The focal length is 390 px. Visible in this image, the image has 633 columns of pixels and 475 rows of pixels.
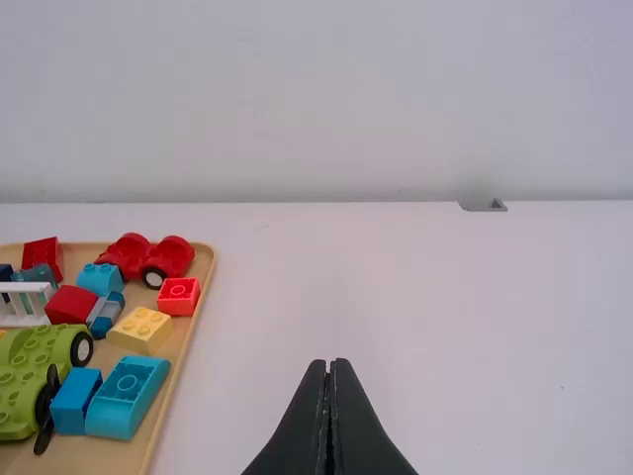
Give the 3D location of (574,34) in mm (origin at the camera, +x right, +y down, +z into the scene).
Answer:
(311, -259, 478)

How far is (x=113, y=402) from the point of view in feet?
0.863

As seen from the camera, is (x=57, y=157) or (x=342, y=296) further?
(x=57, y=157)

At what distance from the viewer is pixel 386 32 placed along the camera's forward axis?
1.551 feet

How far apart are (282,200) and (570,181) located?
444 millimetres

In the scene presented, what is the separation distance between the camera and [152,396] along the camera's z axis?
11.17 inches

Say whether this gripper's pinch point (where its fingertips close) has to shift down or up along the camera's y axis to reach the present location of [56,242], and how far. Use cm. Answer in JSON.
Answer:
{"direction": "up", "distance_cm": 3.3}

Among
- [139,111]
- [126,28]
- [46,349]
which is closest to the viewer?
[46,349]

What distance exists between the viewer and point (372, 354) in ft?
1.095

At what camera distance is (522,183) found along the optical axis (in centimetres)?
58.9

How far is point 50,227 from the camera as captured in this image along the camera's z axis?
50.1 cm

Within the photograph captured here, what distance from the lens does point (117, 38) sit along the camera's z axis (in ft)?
1.541

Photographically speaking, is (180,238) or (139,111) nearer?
(180,238)

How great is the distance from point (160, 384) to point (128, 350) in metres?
0.056

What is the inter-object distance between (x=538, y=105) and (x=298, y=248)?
0.384 m

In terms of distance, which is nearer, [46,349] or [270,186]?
[46,349]

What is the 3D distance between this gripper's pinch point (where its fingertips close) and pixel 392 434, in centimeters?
21.2

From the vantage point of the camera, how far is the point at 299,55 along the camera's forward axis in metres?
0.484

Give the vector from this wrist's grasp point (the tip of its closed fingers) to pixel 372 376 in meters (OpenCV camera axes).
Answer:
(0.038, 0.076, 0.220)

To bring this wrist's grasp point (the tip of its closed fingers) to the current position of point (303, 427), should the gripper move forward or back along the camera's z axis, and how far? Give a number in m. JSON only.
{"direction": "back", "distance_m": 0.033}

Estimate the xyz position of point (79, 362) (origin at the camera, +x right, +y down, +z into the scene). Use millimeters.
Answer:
(-197, 97, 306)

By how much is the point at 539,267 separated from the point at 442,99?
9.86 inches

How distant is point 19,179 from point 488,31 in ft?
2.223

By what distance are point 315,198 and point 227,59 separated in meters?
0.223

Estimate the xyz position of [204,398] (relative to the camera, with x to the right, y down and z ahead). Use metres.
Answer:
(-0.093, 0.121, 0.296)

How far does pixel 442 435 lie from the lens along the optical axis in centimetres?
27.3

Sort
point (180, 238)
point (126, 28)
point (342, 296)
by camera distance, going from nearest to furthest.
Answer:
point (342, 296) < point (180, 238) < point (126, 28)
